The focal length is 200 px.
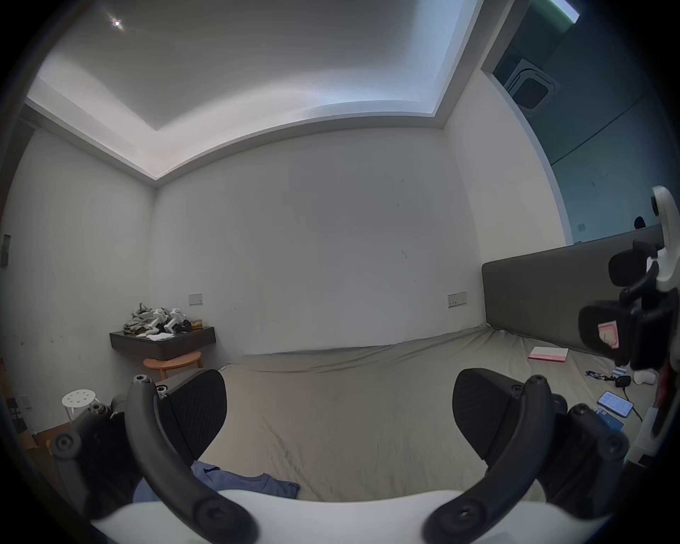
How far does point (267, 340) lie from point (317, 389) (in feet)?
2.478

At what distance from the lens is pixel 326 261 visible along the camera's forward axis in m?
1.469

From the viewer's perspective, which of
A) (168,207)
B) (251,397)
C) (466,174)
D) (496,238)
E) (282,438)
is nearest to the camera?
(282,438)

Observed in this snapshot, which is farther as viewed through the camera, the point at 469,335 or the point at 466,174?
the point at 466,174

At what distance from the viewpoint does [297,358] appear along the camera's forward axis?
1294mm

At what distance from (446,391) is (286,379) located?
0.794 m

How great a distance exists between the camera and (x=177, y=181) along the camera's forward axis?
1.616 meters

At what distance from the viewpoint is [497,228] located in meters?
1.153

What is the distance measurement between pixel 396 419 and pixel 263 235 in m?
1.480

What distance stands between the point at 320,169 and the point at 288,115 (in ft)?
2.306

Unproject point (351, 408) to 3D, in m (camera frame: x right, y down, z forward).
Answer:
(0.042, 0.526, 0.667)

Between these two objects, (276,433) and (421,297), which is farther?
(421,297)

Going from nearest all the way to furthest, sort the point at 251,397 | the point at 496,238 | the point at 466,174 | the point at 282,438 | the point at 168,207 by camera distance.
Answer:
the point at 282,438 → the point at 251,397 → the point at 496,238 → the point at 466,174 → the point at 168,207

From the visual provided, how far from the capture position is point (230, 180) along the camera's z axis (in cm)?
156.7

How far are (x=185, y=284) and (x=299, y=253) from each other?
3.826 ft

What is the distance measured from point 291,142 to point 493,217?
1.801 m

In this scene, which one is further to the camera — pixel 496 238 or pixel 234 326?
pixel 234 326

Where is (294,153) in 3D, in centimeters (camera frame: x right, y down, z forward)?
(-40.4, -105.0, 155.1)

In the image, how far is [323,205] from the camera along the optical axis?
1501 mm

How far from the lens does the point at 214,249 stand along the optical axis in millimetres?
1526

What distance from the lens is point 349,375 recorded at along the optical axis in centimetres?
97.7

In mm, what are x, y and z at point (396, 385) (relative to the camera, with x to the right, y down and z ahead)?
(252, 507, 788)

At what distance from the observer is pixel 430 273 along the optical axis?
1.424 m
